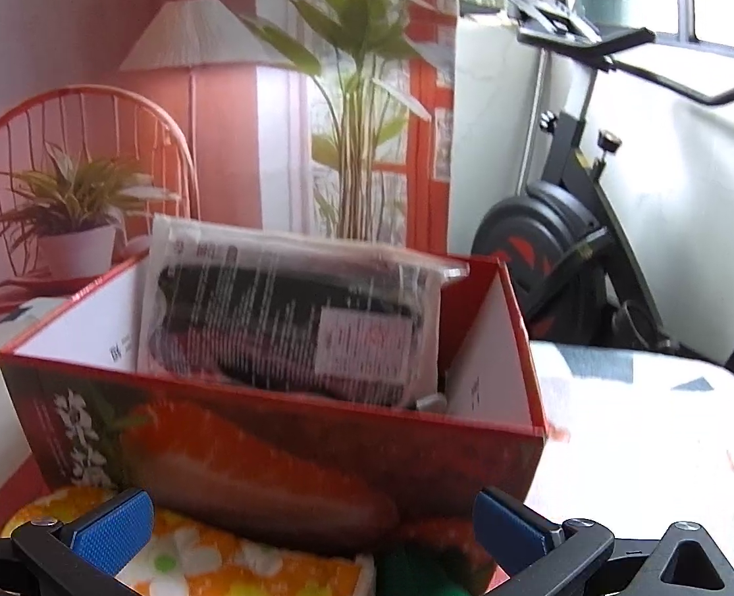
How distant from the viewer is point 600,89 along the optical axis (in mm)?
1157

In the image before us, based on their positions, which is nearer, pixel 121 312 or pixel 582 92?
pixel 121 312

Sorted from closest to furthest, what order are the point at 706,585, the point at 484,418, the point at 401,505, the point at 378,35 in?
1. the point at 706,585
2. the point at 401,505
3. the point at 484,418
4. the point at 378,35

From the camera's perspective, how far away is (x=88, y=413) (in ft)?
0.771

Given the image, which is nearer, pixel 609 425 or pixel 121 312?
pixel 121 312

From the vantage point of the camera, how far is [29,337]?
10.32 inches

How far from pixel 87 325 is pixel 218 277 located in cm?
11.1

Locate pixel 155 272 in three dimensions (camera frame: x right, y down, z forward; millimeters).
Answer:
(-176, -26, 388)

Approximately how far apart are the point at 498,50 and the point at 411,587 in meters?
1.422

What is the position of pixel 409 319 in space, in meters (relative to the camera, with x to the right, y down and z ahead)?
(0.033, 0.016, 0.381)

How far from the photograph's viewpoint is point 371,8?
791 millimetres

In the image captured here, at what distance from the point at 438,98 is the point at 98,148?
62.7 centimetres

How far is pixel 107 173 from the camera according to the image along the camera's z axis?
0.727 m

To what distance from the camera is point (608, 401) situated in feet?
1.460

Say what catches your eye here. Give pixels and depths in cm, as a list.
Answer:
- flowered cloth (257,567): 20.8 cm

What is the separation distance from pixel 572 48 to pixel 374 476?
0.769 metres

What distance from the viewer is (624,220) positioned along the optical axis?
1192 millimetres

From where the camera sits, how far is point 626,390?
466 millimetres
